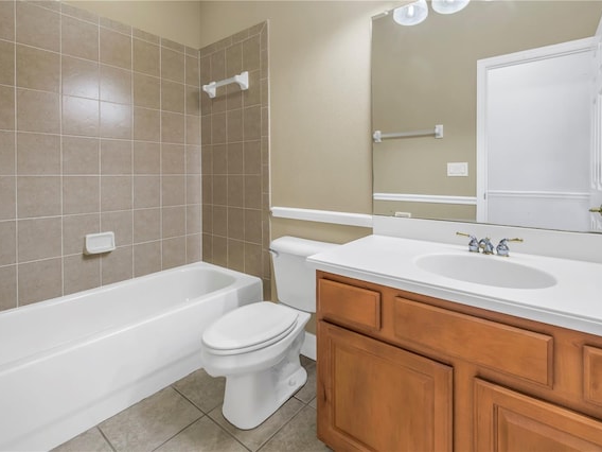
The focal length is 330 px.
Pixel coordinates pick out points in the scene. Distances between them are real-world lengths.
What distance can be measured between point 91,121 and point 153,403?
1698 millimetres

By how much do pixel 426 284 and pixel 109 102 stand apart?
2235 millimetres

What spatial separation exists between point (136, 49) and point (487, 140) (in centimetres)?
228

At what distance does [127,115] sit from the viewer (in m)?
2.26

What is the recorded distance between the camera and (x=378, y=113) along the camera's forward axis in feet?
5.39

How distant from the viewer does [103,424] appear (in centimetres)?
155

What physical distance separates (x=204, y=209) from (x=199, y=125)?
672mm

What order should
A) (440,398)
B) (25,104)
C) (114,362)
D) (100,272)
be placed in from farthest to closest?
(100,272), (25,104), (114,362), (440,398)

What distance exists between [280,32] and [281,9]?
13 cm

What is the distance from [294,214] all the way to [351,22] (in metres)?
1.10

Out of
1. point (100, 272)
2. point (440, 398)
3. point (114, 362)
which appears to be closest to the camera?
point (440, 398)

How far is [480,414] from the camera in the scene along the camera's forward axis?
0.89 metres

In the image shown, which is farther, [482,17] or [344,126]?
[344,126]

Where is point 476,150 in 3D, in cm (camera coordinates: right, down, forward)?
(77, -33, 139)

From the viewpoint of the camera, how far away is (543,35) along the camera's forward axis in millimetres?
1218

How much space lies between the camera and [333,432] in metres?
1.26

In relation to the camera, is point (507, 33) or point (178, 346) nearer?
point (507, 33)

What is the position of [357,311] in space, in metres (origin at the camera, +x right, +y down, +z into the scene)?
(0.20, 0.30, 1.14)

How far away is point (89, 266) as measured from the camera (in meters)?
2.17

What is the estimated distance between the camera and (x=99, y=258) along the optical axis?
7.22 ft

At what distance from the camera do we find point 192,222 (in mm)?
2687

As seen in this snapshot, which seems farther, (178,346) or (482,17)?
(178,346)

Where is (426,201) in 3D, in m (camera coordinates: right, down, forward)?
(0.60, -0.12, 1.54)
